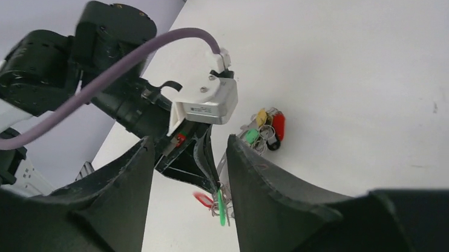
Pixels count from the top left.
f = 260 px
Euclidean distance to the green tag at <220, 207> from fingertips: 0.223 meters
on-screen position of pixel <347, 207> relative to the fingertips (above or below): below
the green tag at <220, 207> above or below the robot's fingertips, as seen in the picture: below
